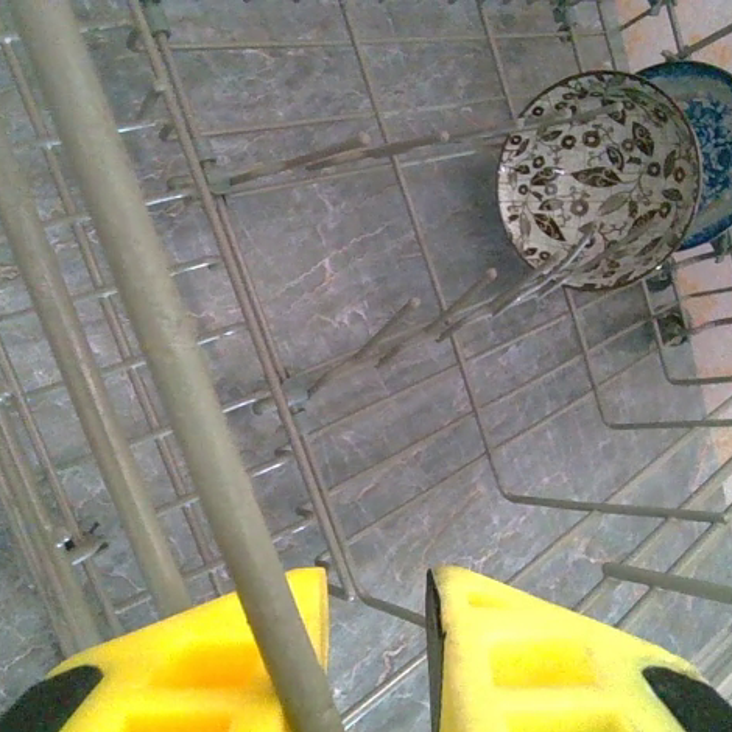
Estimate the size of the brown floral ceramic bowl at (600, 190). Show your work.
Actual span ≈ 12.5 cm
Edges: (600, 72), (600, 288)
Apparent span = 288 - 72 = 216 px
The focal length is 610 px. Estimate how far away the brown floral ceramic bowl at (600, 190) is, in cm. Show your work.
Distance = focal length * actual span / apparent span = 610 * 12.5 / 216 = 35.3 cm
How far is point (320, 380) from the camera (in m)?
0.329
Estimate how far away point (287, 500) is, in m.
0.313
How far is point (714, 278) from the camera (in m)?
0.576
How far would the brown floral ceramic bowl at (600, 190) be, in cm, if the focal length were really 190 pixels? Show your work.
Distance = focal length * actual span / apparent span = 190 * 12.5 / 216 = 11.0 cm
